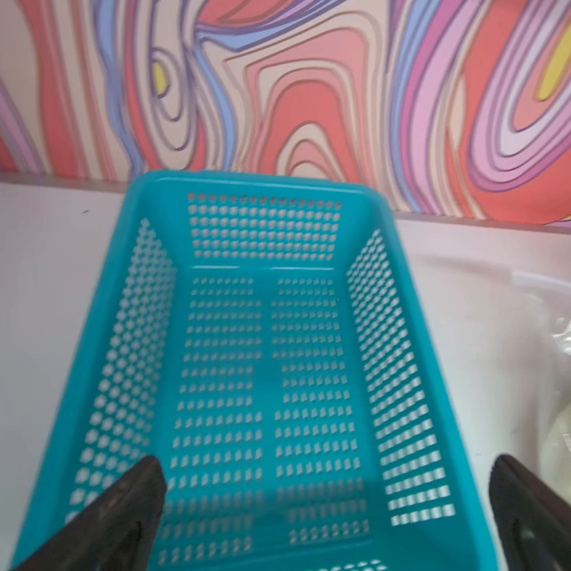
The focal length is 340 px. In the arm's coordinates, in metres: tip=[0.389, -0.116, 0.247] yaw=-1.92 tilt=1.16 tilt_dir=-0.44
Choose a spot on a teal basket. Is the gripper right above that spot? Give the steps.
Teal basket: pixel (254, 367)
Going straight down, the gripper lands at: (266, 545)
Offset right in the image ≈ -0.025 m
Offset up in the image ≈ 0.140 m
Image right, in the arm's axes = (cos(yaw), sin(yaw)) = (cos(-1.92), sin(-1.92)) = (-0.342, -0.940)
Image up, in the arm's axes = (-sin(yaw), cos(yaw)) = (0.940, -0.342)
Move = offset right × image right + offset up × image up = -0.025 × (-0.342, -0.940) + 0.140 × (0.940, -0.342) = (0.140, -0.024) m
Goal = tip + move = (0.389, -0.116) + (0.140, -0.024) = (0.529, -0.140) m
Distance to move = √(0.140² + (-0.024)²) = 0.142 m
Lined up (within 0.02 m)? 0.142 ≥ 0.02, so no
